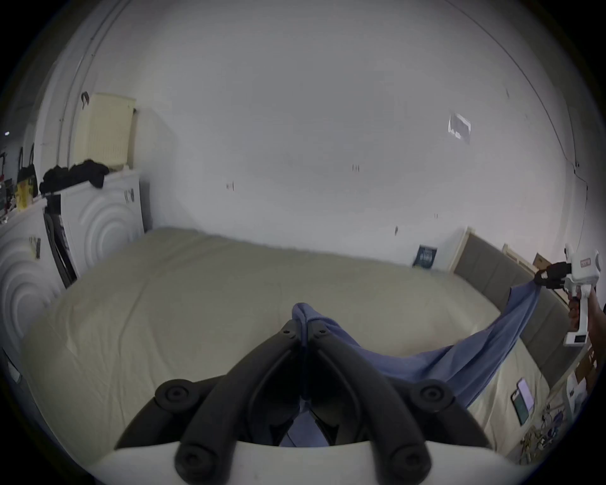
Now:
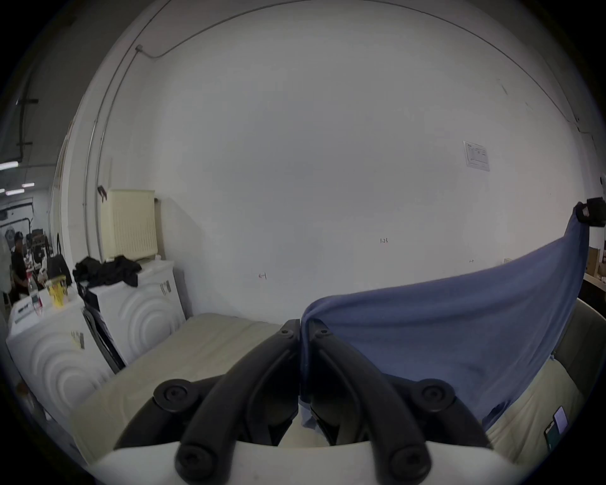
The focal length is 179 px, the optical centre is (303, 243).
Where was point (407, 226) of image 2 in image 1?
[378, 161]
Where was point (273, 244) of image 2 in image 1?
[245, 153]
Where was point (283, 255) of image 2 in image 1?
[253, 165]
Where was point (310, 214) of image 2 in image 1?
[287, 129]
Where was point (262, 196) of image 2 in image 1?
[244, 107]
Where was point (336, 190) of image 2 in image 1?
[317, 112]
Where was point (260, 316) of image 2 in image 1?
[219, 230]
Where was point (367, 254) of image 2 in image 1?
[335, 176]
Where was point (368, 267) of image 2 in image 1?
[333, 190]
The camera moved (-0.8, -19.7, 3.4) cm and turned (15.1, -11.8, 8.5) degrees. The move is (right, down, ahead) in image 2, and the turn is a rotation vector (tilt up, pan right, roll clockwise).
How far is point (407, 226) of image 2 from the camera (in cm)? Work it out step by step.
In image 1: (378, 161)
Lens distortion: too large to triangulate
Depth ≈ 79.8 cm
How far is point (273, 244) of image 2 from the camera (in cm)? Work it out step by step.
In image 1: (245, 153)
Lens distortion: too large to triangulate
Depth ≈ 92.4 cm
